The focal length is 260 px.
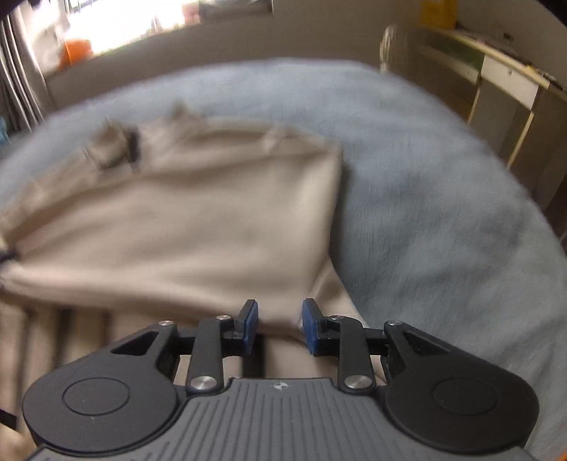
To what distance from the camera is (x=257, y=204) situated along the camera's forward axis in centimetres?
21.9

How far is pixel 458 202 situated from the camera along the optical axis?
0.773 feet

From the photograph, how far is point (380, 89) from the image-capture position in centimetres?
42.7

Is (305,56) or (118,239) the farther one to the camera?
(305,56)

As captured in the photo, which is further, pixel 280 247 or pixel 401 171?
pixel 401 171

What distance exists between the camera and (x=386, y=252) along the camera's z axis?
0.20 meters

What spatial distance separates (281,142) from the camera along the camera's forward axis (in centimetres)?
26.3

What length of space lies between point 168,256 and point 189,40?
127.9 cm

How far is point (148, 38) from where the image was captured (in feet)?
2.86

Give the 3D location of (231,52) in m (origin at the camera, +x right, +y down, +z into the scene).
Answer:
(-0.241, -0.912, 1.000)

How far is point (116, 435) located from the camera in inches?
1.34

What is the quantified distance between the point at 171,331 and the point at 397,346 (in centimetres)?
7.4

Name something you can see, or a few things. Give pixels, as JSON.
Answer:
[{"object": "pale wooden desk", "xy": [496, 71]}]

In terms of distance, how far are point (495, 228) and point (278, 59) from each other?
1.22 metres

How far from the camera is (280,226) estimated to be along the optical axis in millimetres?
201

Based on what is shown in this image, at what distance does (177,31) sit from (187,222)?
1.27 metres

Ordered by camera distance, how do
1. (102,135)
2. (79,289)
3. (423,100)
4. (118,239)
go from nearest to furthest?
(79,289)
(118,239)
(102,135)
(423,100)

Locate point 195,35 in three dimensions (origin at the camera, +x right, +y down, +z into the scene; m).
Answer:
(-0.411, -0.985, 0.913)
